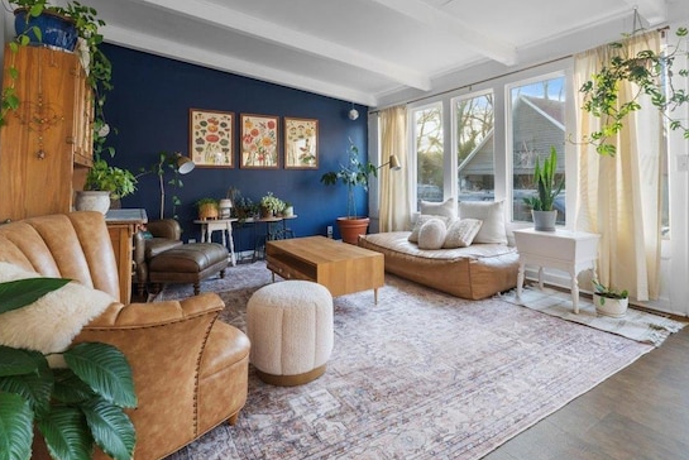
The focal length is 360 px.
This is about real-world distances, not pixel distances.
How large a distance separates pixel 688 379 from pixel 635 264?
4.17ft

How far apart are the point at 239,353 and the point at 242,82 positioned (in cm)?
458

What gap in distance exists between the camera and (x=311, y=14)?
3424 mm

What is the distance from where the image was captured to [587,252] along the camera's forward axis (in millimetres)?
2977

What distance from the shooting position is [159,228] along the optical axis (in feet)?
13.5

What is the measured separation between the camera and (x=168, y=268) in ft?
11.0

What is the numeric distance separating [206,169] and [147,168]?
2.36 ft

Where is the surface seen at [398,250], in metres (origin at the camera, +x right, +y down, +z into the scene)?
(0.60, 0.22, 4.01)

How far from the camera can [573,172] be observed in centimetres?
352

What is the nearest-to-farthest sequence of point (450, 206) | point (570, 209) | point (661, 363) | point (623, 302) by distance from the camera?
point (661, 363) → point (623, 302) → point (570, 209) → point (450, 206)

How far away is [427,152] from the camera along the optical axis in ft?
17.8

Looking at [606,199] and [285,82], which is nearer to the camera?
[606,199]

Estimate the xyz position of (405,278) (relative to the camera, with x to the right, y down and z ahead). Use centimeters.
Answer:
(67, 53, 402)

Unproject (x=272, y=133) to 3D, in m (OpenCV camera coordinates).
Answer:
(-1.08, -1.46, 5.42)

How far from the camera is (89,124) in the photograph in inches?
106

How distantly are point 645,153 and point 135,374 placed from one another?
3768mm

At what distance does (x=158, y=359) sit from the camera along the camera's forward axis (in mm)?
1173

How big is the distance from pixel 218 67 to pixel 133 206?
211 centimetres

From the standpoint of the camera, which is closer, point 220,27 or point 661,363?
point 661,363

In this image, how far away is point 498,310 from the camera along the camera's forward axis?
3059 mm

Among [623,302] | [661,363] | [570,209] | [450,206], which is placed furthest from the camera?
[450,206]

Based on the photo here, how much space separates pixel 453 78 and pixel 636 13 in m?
2.03
